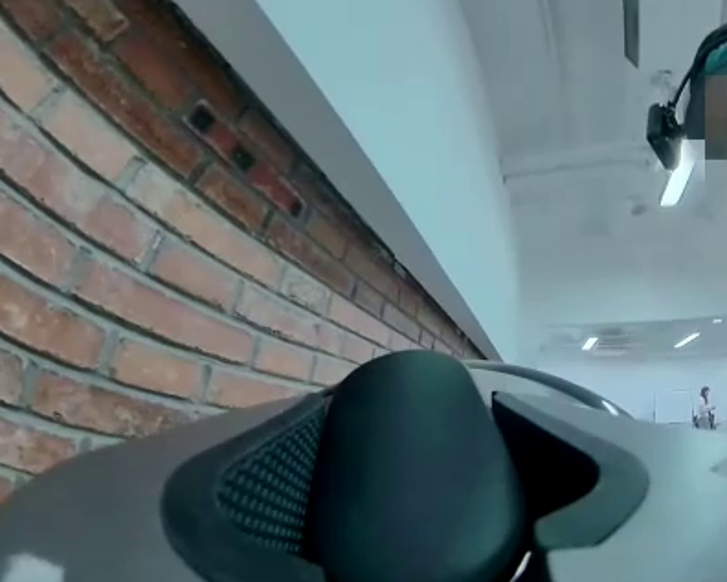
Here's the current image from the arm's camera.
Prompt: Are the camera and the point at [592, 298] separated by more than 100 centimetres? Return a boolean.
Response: true

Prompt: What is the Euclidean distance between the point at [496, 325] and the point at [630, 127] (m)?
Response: 1.99 metres

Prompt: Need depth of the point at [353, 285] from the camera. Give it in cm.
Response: 58 centimetres

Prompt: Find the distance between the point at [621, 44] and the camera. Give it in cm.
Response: 86 centimetres

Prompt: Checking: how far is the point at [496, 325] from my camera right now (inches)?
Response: 50 inches

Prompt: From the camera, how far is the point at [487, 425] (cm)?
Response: 9 centimetres

